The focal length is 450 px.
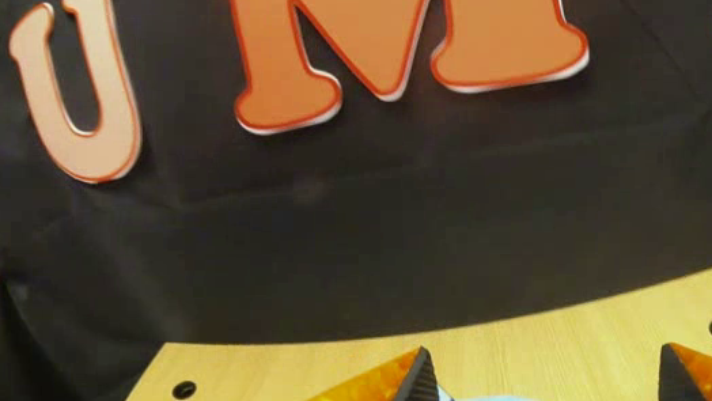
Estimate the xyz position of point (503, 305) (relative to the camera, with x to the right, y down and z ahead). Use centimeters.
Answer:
(18.0, 15.6, 52.2)

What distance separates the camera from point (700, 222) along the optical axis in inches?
16.11

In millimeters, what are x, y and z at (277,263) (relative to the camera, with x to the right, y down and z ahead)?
(-103, 87, 542)

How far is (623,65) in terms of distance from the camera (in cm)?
33.8

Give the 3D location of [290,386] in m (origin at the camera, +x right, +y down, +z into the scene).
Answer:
(-0.116, 0.286, 0.558)

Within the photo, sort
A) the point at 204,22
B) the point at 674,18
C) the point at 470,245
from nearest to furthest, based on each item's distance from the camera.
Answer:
the point at 674,18
the point at 204,22
the point at 470,245

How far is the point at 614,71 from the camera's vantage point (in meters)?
0.343

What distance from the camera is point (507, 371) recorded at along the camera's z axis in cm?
45.4

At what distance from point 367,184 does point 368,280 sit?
0.150 meters

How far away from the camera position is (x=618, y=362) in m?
0.391

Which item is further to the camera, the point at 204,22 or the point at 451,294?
the point at 451,294

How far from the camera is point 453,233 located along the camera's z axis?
47.3 cm

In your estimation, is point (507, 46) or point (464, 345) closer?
point (507, 46)

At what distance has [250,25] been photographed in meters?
0.380

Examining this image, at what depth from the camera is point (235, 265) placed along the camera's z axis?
0.562m

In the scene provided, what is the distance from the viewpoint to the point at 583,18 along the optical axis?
0.322m

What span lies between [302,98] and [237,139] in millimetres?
97

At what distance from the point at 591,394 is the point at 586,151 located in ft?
0.983

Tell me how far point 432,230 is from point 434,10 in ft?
0.857

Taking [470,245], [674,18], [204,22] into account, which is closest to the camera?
[674,18]

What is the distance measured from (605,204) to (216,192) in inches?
17.61

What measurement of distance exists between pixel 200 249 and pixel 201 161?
0.143 meters
